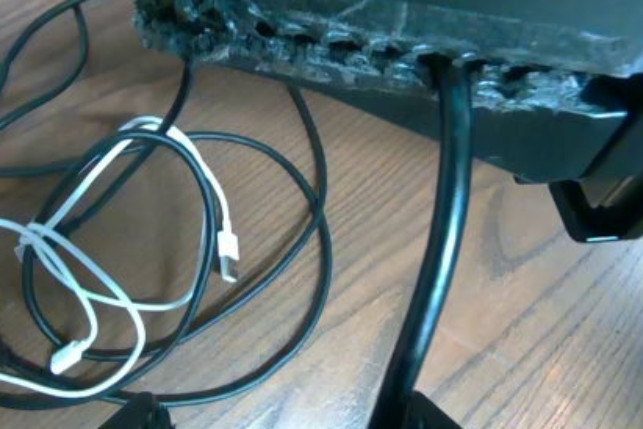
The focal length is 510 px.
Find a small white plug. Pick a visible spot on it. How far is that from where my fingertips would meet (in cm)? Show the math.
Where the fingertips would meet: pixel (276, 423), depth ≈ 9.5 cm
Small white plug: pixel (66, 357), depth ≈ 24.7 cm
Ahead = object depth − fingertip depth = 24.7 − 9.5 = 15.2 cm
Right of the fingertips ≈ -10.4 cm
Down from the fingertips ≈ 2.2 cm
Straight-line distance = √(ahead² + right² + down²) = √(15.2² + (-10.4)² + 2.2²) = 18.5 cm
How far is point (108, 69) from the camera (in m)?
0.296
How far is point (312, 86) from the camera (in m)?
0.086
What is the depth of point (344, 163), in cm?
31.2
